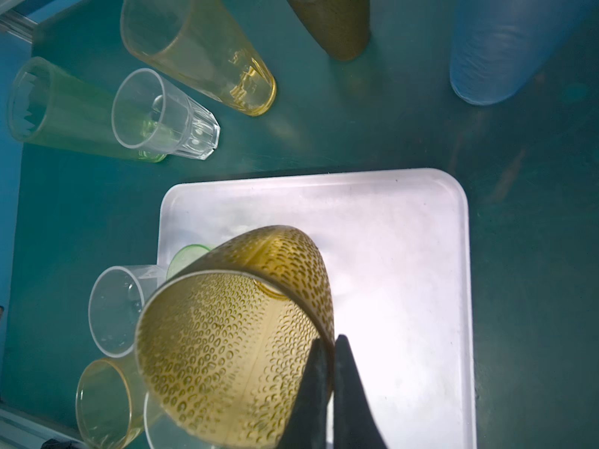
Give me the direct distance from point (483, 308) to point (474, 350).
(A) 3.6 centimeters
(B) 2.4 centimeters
A
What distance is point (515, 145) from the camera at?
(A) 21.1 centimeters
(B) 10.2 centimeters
A
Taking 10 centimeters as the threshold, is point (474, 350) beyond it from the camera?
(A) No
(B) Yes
B
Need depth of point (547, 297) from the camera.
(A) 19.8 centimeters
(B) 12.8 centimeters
A
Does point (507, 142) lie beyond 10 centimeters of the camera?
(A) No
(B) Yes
B
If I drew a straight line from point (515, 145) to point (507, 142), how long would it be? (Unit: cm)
0.6 centimeters
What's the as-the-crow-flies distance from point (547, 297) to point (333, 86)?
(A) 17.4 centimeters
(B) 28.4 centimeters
B
